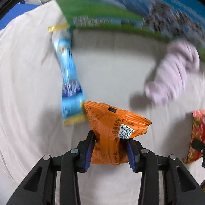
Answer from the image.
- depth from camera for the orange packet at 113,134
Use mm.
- ~86 mm
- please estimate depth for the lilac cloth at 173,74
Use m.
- ~0.113 m
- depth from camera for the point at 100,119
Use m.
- ~0.089 m
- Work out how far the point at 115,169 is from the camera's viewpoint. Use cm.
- ~12.2 cm
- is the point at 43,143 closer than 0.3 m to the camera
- yes
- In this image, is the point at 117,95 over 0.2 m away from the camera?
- no
